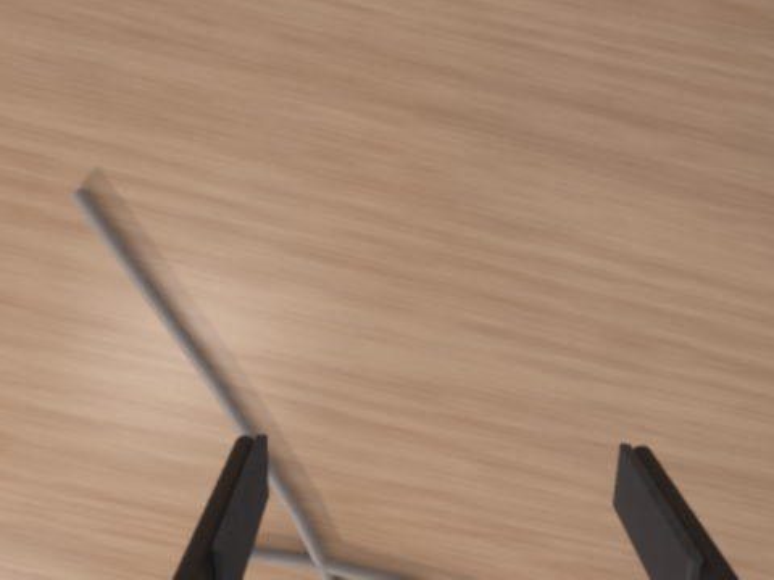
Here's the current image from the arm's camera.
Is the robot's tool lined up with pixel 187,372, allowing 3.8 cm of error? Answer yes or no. no
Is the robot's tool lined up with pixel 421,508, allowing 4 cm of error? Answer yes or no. no
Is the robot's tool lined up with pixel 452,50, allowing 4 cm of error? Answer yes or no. no
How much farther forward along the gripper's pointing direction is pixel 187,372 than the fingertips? 9.7 cm
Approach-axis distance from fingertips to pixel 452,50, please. 10.0 cm
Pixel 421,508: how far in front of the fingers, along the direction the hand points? 9.4 cm
